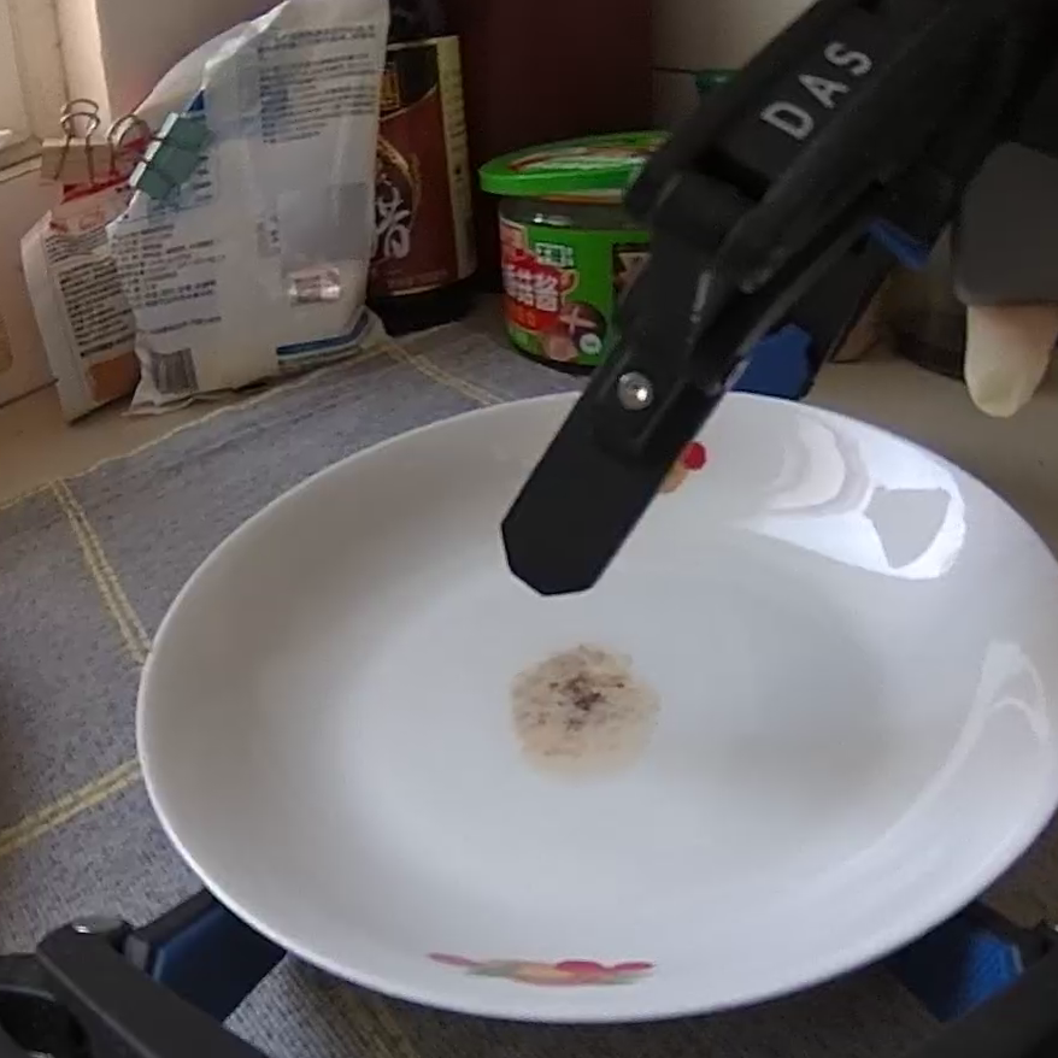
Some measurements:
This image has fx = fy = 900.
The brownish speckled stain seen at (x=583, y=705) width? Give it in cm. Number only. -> 2.9
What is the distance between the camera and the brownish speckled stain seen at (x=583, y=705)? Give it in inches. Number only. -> 7.0
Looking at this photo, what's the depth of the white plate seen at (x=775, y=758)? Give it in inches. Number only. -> 6.6
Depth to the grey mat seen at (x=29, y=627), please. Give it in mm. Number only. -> 220
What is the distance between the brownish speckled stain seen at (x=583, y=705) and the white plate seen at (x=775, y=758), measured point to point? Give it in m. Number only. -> 0.039
